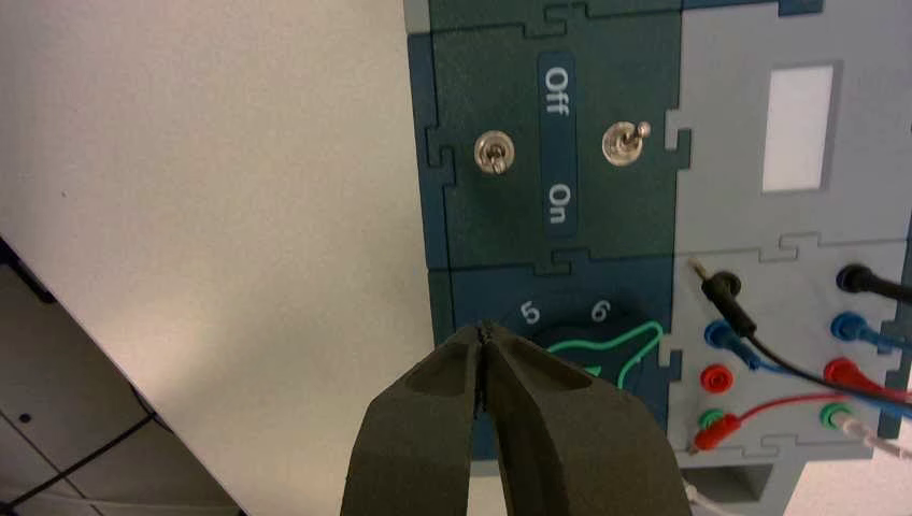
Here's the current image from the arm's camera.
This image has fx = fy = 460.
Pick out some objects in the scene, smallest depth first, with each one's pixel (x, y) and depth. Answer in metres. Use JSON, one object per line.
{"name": "black banana plug cable", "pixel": [722, 288], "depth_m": 0.181}
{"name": "metal toggle switch", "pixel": [623, 142], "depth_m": 0.190}
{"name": "black banana plug cable", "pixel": [856, 277], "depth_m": 0.196}

